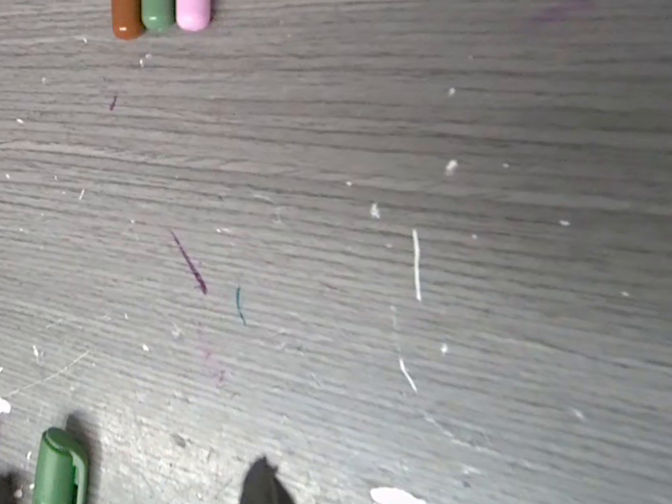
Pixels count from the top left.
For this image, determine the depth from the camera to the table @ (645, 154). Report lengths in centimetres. 16.9 centimetres
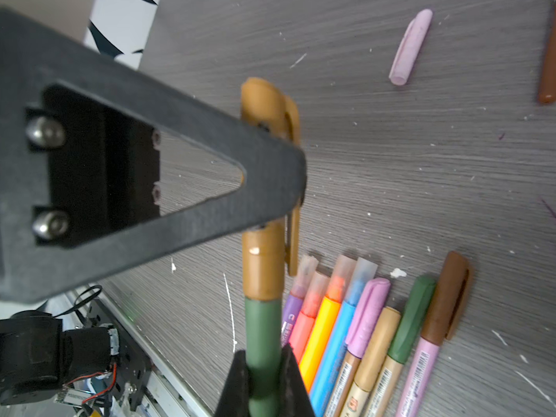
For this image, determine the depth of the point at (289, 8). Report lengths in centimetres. 33.8 centimetres
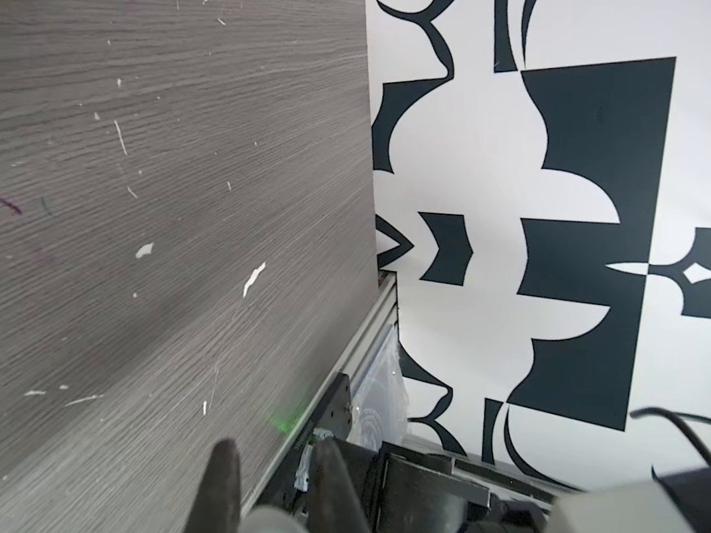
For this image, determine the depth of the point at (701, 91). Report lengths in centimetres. 49.9 centimetres
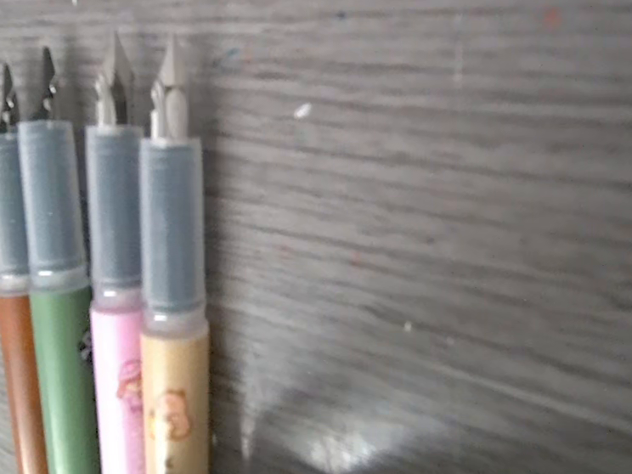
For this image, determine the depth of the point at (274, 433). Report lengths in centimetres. 9.8 centimetres
